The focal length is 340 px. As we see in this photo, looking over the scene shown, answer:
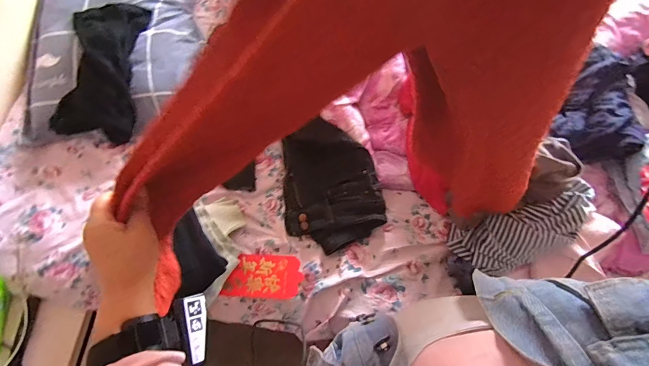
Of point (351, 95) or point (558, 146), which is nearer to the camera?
point (558, 146)

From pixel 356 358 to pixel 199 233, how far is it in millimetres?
457

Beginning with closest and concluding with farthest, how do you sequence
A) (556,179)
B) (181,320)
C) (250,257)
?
(181,320), (556,179), (250,257)

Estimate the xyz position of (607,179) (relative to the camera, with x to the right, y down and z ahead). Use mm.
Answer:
(613, -8, 743)

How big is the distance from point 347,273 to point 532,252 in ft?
1.175

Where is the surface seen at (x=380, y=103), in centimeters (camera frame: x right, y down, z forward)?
(12.8, -18.2, 79.0)

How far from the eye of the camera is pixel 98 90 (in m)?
0.739

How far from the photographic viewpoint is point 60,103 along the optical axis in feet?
2.428

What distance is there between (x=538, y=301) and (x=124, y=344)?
339 mm

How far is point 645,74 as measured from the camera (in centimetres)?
76.5

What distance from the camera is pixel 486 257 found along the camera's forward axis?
0.663 meters

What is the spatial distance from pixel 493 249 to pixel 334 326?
347 millimetres

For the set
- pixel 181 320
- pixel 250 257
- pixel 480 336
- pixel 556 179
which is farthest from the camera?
pixel 250 257

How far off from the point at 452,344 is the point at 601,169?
28.73 inches

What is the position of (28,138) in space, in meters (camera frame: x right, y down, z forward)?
(-0.639, -0.096, 0.741)

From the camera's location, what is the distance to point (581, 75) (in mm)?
737

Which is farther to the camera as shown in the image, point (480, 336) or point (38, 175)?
point (38, 175)

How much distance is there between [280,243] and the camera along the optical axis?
2.402 ft

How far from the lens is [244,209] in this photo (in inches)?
29.82

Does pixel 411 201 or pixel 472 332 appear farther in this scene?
pixel 411 201

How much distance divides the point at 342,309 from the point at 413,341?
0.455 metres

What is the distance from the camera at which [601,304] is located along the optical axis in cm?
21.0

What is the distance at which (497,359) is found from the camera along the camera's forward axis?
0.226 m
